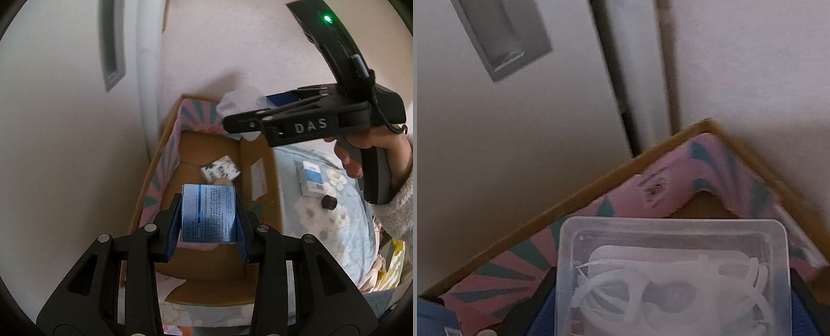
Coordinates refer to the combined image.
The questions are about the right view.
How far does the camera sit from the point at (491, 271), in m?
0.235 metres
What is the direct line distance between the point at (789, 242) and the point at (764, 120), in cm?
8.5 centimetres
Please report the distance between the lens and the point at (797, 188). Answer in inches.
7.6 inches
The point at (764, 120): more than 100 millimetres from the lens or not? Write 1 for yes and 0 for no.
1
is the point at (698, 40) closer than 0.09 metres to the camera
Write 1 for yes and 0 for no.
0
